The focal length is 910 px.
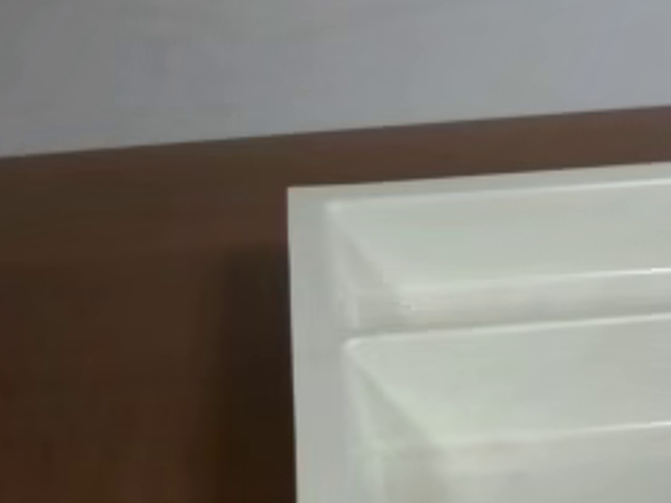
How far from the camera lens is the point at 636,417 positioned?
1.171 ft

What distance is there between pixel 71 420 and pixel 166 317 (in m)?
0.080

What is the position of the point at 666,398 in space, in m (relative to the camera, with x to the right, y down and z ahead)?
(0.127, 0.057, 0.355)

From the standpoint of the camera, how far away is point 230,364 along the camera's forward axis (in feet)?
1.339

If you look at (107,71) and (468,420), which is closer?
(468,420)

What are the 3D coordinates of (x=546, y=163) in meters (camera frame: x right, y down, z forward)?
(0.130, -0.055, 0.571)

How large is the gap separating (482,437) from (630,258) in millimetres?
146

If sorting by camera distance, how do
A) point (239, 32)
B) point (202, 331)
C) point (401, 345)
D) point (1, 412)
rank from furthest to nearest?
point (239, 32)
point (202, 331)
point (1, 412)
point (401, 345)

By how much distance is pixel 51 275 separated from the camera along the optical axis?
48.2cm

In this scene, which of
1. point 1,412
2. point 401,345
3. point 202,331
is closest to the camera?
point 401,345

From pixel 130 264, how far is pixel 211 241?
46 mm

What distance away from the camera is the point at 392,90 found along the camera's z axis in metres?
0.623

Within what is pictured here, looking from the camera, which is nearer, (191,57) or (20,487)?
(20,487)

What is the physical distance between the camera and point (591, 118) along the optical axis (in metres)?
0.624

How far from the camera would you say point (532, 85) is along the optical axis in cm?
62.7

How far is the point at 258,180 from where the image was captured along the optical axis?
0.568 metres

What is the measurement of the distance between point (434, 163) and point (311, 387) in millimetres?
298

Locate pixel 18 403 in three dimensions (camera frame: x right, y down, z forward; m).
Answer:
(-0.138, 0.066, 0.389)

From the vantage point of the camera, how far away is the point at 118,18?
586mm

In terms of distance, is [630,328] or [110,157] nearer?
[630,328]

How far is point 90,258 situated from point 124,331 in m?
0.077

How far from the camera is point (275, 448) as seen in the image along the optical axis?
359 mm

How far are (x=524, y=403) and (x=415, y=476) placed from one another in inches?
2.00
